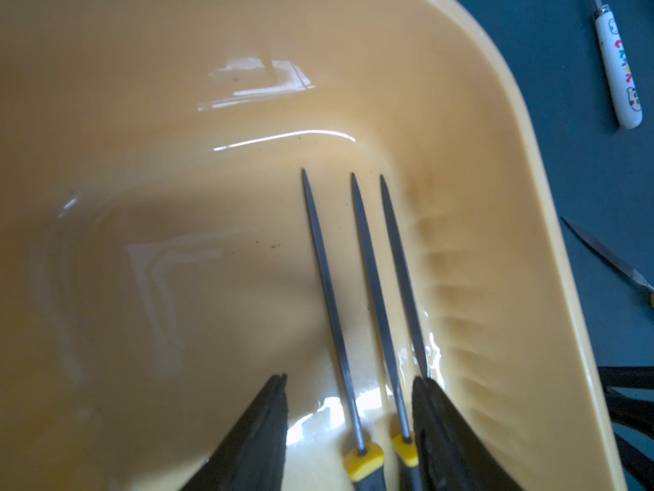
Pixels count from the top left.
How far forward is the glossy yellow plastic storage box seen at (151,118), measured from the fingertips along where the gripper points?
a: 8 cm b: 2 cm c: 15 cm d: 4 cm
d
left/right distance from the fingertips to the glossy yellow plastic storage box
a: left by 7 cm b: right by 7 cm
a
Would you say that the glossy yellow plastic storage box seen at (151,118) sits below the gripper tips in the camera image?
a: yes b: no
b
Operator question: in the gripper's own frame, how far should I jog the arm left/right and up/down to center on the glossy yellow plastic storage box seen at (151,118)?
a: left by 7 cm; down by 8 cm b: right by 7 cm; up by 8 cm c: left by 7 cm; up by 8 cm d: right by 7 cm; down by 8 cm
c
